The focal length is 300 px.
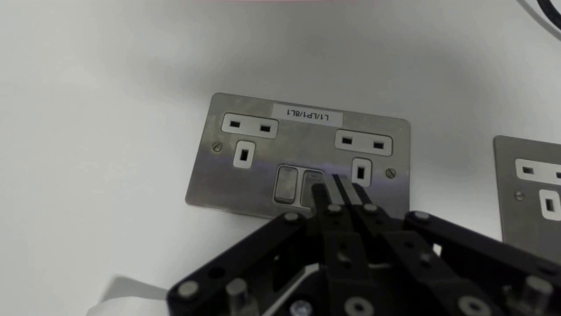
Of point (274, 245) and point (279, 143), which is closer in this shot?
point (274, 245)

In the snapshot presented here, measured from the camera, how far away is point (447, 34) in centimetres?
24.6

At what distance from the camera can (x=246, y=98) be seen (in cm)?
22.4

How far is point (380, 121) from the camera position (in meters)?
0.217

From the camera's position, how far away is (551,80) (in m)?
0.230

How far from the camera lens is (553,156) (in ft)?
0.684

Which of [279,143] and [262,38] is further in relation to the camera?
[262,38]

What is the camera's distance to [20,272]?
182 mm

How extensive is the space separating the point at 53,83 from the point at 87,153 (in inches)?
2.71

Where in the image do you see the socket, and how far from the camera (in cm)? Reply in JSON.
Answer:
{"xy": [306, 147], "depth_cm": 20.9}

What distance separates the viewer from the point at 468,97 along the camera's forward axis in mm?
225

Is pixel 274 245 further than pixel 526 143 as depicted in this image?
No

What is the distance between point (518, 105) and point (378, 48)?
0.111 meters

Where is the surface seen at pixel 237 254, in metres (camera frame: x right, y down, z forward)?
(-0.012, 0.032, 0.098)

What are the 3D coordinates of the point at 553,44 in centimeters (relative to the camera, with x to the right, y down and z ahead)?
(22.3, -9.1, 24.2)

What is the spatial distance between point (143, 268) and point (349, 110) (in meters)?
0.174

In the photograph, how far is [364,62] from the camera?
0.236 meters

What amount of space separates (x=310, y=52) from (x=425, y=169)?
0.124 metres
